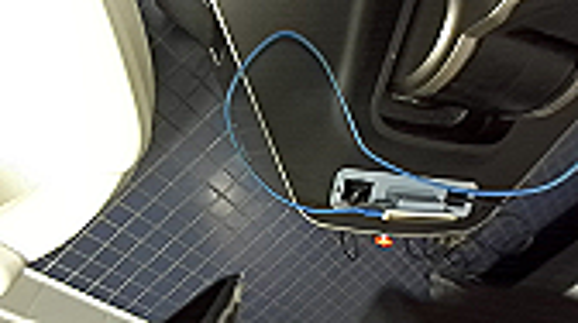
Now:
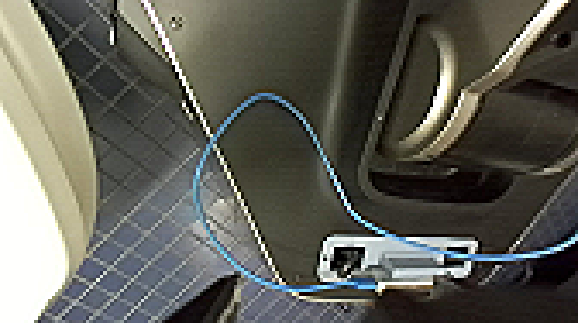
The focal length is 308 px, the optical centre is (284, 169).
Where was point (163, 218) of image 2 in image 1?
[186, 169]
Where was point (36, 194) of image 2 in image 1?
[120, 80]
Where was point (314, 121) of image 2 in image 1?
[331, 60]
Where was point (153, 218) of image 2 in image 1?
[175, 169]
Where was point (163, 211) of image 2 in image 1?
[185, 163]
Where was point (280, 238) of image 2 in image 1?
[298, 169]
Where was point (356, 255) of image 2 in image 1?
[364, 188]
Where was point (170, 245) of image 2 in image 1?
[190, 197]
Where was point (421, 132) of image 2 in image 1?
[427, 64]
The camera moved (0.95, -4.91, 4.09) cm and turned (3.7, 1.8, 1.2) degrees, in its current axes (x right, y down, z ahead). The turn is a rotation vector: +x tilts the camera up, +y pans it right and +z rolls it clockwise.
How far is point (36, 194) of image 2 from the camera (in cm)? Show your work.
Same point in image 1: (120, 80)
Lens distortion: small
Without the rotation = (120, 80) rotated by (-3.7, -1.8, -1.2) degrees = (109, 103)
Parallax in y = 103 - 194 = -91 px
Pixels from centre = 103 - 169 = -66 px
Depth = (focal length · move down - pixels from centre · move ahead) / parallax = (308 · (-4.91) - (-66) · 4.09) / (-91) = (-1512.28 - (-269.94)) / (-91) = -1242.34 / (-91) = 13.7 cm
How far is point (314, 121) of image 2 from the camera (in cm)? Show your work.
Same point in image 1: (331, 60)
Lens distortion: small
Without the rotation = (331, 60) rotated by (-3.7, -1.8, -1.2) degrees = (318, 81)
Parallax in y = 81 - 121 = -40 px
Pixels from centre = 81 - 169 = -88 px
Depth = (focal length · move down - pixels from centre · move ahead) / parallax = (308 · (-4.91) - (-88) · 4.09) / (-40) = (-1512.28 - (-359.92)) / (-40) = -1152.36 / (-40) = 28.8 cm
